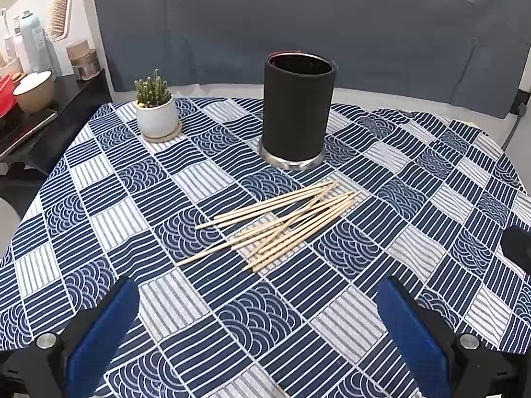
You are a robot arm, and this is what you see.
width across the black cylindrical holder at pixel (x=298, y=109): 10.1 cm.
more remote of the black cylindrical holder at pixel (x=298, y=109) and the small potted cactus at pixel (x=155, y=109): The small potted cactus.
